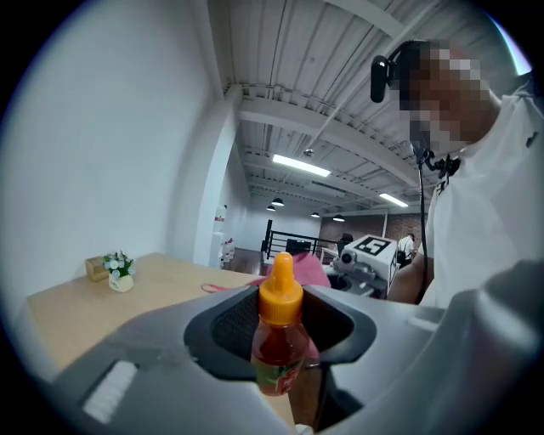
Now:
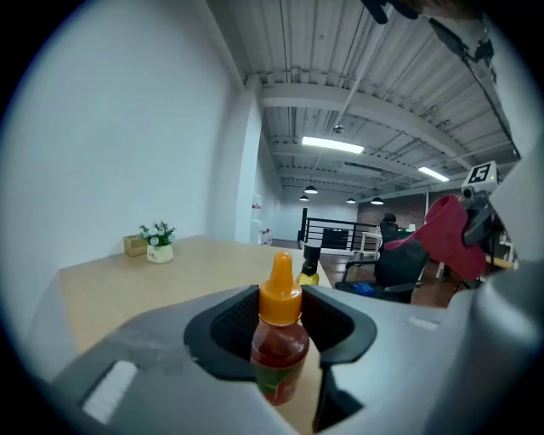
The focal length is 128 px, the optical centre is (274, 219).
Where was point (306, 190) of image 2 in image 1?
[273, 202]
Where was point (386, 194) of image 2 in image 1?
[348, 212]
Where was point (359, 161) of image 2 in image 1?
[326, 181]
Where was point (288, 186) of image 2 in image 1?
[257, 194]
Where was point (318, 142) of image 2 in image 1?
[288, 161]
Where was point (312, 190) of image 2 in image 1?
[279, 203]
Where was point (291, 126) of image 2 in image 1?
[265, 140]
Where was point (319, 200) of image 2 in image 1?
[285, 212]
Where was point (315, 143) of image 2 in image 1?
[285, 162]
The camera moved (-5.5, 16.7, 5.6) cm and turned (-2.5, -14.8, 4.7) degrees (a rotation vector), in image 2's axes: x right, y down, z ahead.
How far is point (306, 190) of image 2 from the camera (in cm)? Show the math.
In image 1: (273, 202)
Lens distortion: small
With the camera's turn undone = (273, 202) rotated by (2.5, 14.8, -4.7) degrees = (305, 194)
Shift in y = 194 - 190 = 4 px, too small to triangulate
Estimated depth ≈ 429.7 cm
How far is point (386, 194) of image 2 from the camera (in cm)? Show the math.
In image 1: (348, 212)
Lens distortion: too large to triangulate
Estimated depth ≈ 420.1 cm
